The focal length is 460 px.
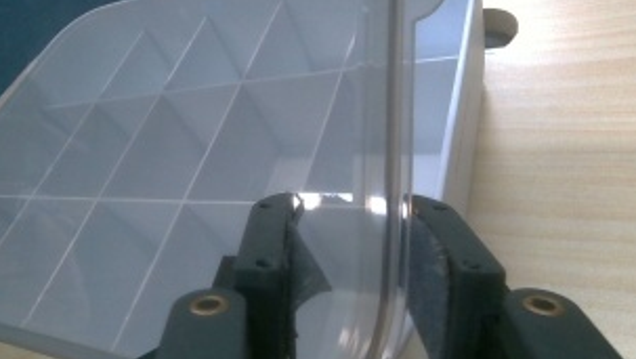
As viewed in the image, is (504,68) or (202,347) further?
(504,68)

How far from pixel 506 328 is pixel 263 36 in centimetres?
24.1

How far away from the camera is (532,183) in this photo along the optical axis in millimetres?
223

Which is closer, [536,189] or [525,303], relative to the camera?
[525,303]

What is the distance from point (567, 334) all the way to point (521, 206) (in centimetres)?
16.7

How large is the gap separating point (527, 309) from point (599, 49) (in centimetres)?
24.4

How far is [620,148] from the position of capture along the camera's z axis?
8.61 inches

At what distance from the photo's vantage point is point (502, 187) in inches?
8.94

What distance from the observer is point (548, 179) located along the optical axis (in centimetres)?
22.2

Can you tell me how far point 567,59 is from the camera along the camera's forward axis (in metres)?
0.26

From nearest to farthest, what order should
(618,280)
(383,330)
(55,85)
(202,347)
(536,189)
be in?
1. (202,347)
2. (383,330)
3. (618,280)
4. (536,189)
5. (55,85)

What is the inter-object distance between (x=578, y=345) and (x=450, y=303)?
2.0cm

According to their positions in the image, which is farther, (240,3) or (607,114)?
(240,3)

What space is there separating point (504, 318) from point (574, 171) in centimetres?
17.9

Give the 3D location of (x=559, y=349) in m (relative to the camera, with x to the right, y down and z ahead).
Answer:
(0.032, 0.023, 0.060)

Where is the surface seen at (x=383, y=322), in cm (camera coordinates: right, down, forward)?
(1.3, 2.9, 9.3)

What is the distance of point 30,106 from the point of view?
11.79 inches

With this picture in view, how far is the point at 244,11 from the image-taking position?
28.0 centimetres

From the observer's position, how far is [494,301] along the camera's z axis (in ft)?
0.24

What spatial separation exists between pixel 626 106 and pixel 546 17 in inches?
3.39

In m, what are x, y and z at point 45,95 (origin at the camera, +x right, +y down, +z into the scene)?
(-0.185, -0.057, 0.305)

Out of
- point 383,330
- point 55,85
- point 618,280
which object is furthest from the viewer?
point 55,85

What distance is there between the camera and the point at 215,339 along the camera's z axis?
2.44 inches
